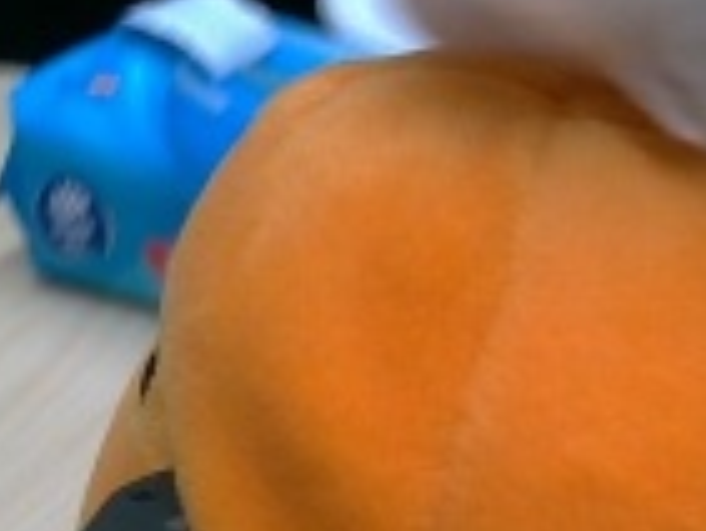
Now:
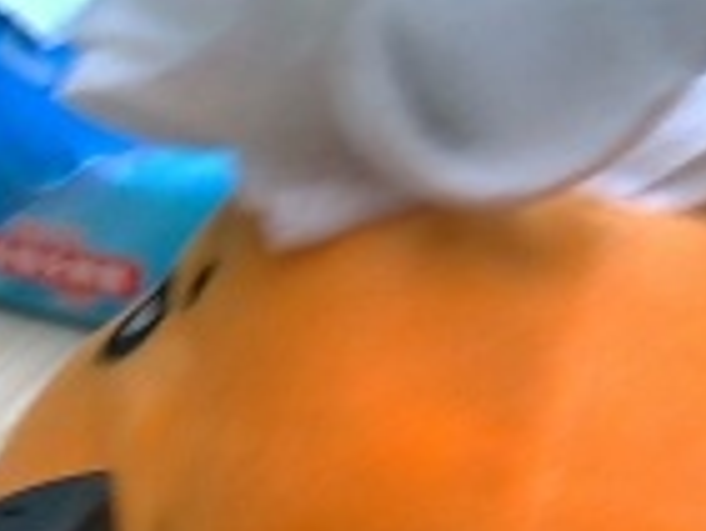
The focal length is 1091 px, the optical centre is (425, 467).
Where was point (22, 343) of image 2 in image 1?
hidden
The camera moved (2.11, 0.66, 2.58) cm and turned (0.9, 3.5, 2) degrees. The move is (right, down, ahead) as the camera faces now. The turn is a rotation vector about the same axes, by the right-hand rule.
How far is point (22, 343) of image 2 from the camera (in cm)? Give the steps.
In image 1: hidden, so can't triangulate
Depth ≈ 32.6 cm
